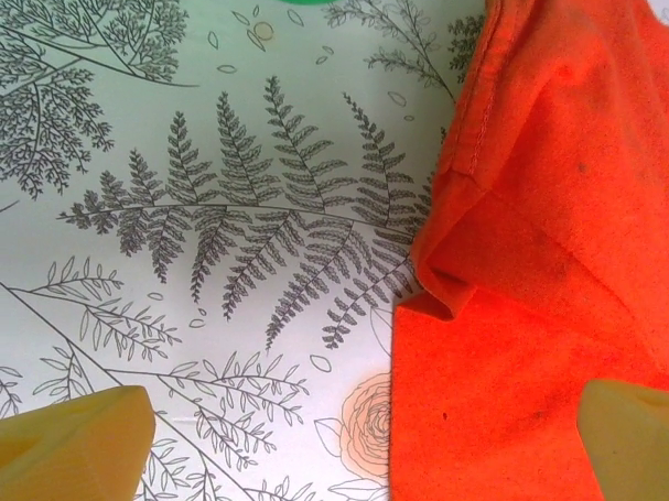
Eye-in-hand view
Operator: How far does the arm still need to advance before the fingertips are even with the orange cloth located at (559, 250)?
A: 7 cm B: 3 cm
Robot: A
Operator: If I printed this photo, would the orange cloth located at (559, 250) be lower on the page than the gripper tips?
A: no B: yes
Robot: A
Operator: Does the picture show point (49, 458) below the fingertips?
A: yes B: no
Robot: A
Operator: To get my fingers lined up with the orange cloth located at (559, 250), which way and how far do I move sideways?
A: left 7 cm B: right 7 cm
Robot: B
